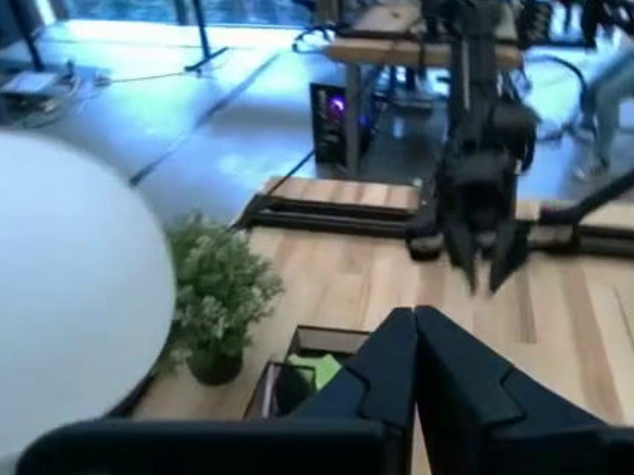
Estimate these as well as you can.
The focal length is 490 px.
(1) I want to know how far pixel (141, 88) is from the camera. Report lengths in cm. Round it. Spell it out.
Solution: four hundred twenty-seven centimetres
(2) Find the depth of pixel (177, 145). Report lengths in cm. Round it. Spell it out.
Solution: three hundred thirty-one centimetres
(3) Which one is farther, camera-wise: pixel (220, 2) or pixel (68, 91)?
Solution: pixel (220, 2)
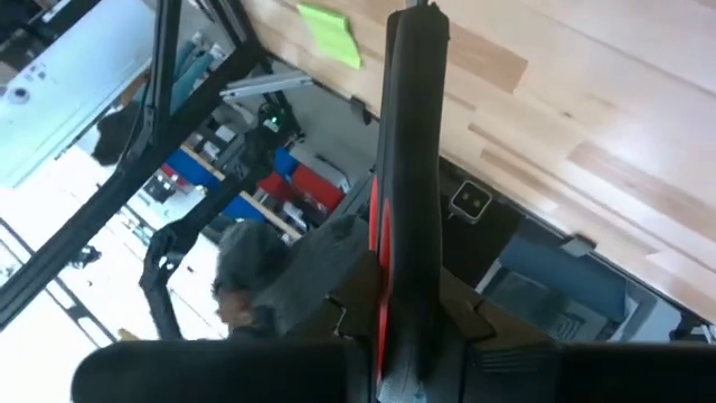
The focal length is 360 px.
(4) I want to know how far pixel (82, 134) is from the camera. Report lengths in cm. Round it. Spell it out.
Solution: three hundred seventy-one centimetres
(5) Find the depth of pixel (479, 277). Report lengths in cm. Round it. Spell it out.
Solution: fifty-four centimetres
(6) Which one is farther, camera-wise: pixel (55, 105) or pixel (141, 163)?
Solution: pixel (55, 105)
